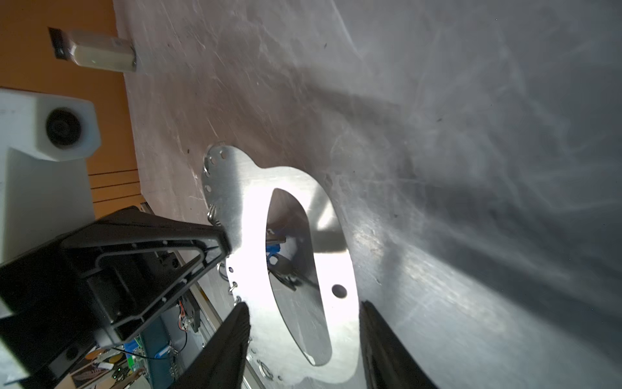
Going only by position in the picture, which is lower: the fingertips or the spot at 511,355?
The spot at 511,355

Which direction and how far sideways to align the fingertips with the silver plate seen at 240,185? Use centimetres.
Left by 3.4 centimetres

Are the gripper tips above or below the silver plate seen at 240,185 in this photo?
Below

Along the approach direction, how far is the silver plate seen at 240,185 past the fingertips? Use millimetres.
50 millimetres

